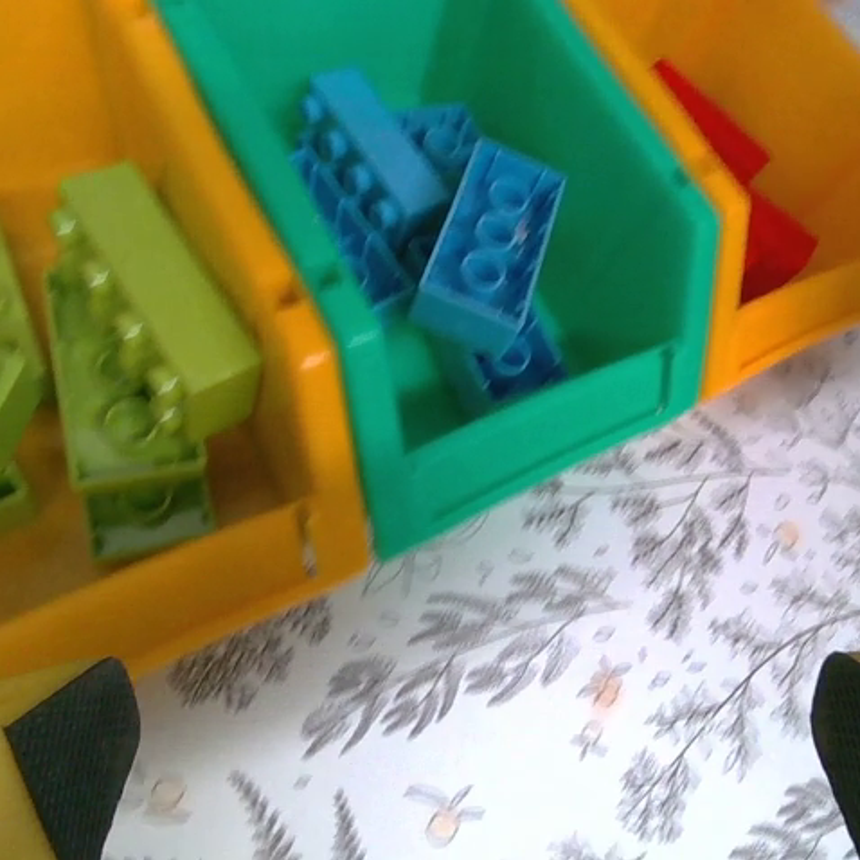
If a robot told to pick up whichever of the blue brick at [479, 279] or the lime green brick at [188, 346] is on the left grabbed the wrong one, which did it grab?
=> the blue brick
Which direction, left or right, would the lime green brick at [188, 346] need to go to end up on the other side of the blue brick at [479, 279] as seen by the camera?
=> right
